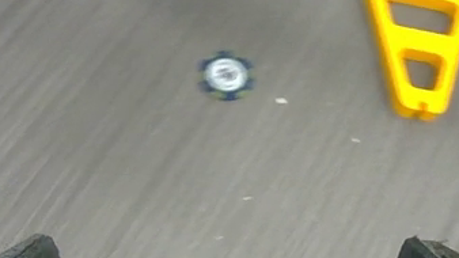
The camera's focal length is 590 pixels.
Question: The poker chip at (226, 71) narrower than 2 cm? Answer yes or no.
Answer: no

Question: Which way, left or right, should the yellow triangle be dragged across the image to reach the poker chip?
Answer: left

